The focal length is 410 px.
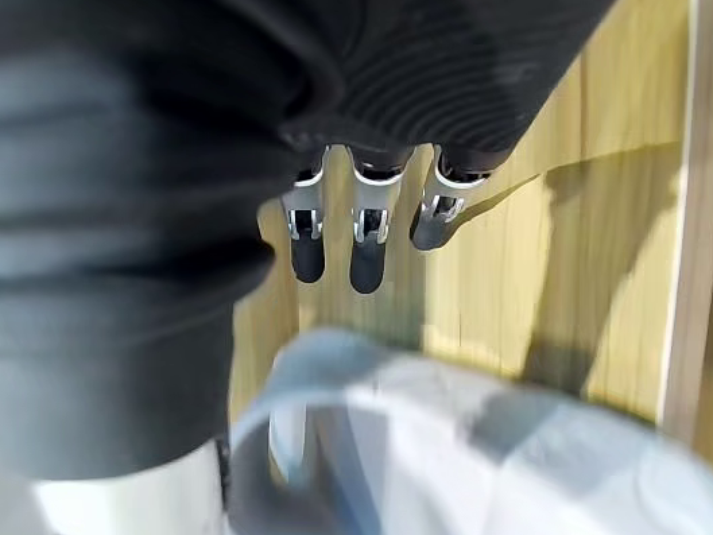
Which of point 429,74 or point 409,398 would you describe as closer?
point 429,74

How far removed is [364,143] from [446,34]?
27 mm

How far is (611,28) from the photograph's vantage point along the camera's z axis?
8.8cm

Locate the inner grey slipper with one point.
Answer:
(450, 483)

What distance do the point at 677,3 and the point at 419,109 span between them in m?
0.06

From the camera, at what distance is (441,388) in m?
0.13

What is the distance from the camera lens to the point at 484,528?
0.09 m

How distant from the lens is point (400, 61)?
5.3 cm

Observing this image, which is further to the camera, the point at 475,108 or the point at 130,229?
the point at 475,108

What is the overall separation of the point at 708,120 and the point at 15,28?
101mm

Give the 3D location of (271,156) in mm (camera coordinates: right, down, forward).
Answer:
(-11, -14, 51)

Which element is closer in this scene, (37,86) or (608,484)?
(37,86)

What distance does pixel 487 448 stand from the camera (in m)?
0.11

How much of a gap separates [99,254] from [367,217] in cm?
9.1

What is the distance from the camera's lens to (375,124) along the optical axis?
6.6 centimetres

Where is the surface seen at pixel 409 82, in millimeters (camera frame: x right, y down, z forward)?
(7, -25, 57)

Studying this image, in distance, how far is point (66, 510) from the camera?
0.04 m

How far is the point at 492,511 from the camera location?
0.09m
